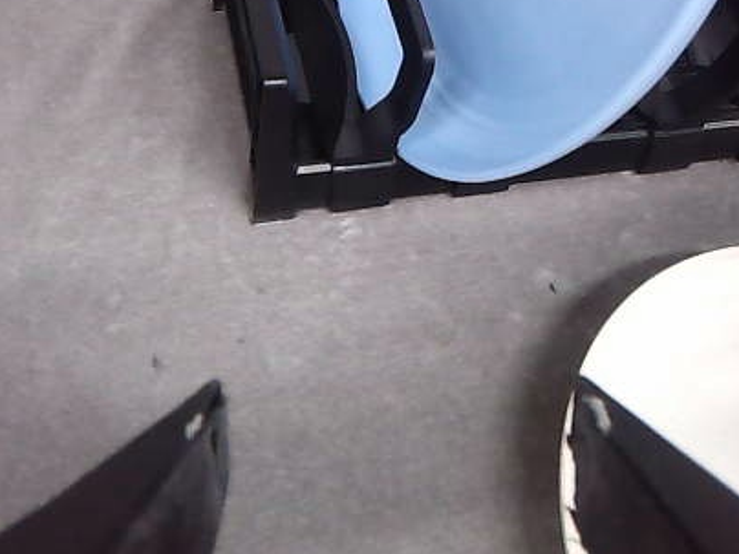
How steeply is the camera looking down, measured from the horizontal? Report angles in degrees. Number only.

62

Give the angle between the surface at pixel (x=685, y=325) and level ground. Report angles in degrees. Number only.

33

